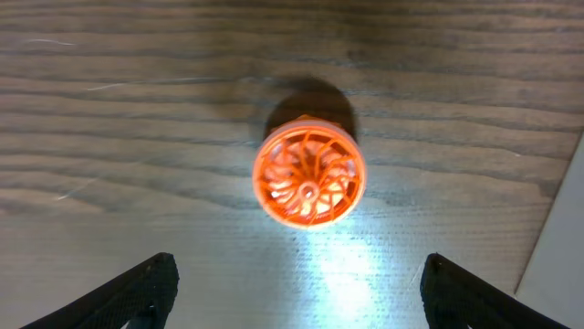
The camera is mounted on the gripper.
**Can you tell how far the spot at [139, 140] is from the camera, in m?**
0.156 m.

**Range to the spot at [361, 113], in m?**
0.146 m.

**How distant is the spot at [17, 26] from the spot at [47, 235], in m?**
0.117 m.

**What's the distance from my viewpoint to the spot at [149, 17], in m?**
0.136 m.

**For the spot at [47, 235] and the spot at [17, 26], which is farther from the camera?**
The spot at [47, 235].

